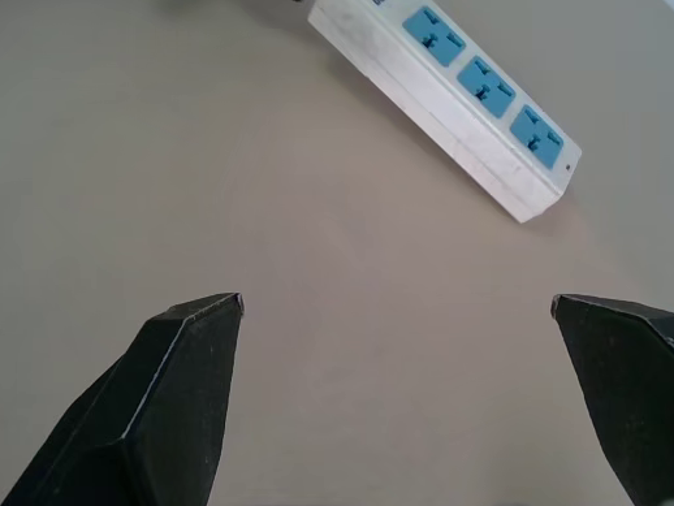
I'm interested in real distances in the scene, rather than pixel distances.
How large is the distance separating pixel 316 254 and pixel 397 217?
0.058 meters

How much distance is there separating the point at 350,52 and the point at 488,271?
15.1 cm

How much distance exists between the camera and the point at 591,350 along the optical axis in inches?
3.48

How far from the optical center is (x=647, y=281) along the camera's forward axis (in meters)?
0.337

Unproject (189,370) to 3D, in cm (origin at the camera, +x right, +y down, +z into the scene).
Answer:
(-2.1, 1.7, 7.4)

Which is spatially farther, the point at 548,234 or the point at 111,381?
the point at 548,234

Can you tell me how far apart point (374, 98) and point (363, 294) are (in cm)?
14.3

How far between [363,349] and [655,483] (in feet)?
0.575

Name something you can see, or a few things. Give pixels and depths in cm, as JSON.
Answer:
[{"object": "strip", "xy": [450, 81], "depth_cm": 28.6}]

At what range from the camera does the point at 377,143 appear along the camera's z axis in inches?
12.35

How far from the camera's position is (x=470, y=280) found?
0.286 metres

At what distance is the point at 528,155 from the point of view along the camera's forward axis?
29.1 cm

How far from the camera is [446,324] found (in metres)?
0.265

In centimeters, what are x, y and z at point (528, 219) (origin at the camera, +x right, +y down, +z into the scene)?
(11.9, -2.1, 31.5)

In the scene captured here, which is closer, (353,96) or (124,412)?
(124,412)

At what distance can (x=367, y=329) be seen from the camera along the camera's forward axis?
249 millimetres

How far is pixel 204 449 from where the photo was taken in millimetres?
80

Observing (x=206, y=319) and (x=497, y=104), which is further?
(x=497, y=104)
